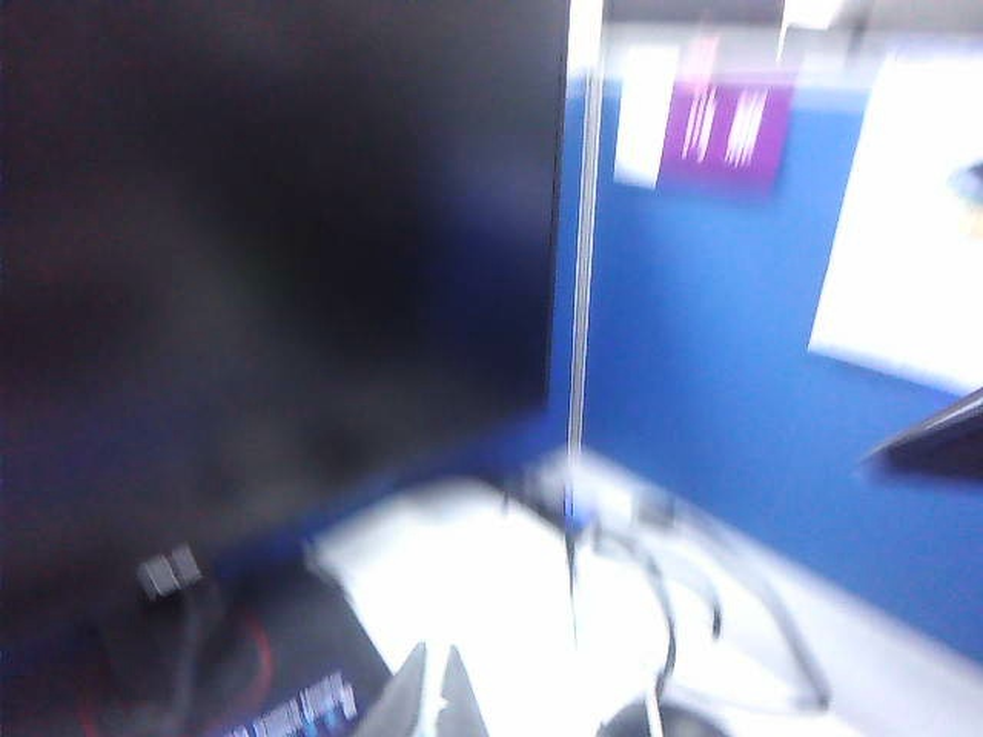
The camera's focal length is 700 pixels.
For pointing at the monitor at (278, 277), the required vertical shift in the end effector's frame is down.
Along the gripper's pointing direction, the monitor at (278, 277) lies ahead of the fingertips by 0.295 meters.
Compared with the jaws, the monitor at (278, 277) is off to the left.
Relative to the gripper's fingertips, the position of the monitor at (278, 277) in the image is higher.
